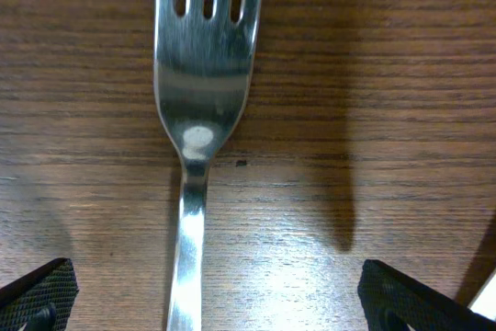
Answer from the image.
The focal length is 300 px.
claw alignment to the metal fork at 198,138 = Left: 0.4 cm and up: 4.3 cm
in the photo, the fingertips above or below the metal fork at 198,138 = Below
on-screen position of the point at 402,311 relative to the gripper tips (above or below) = Below
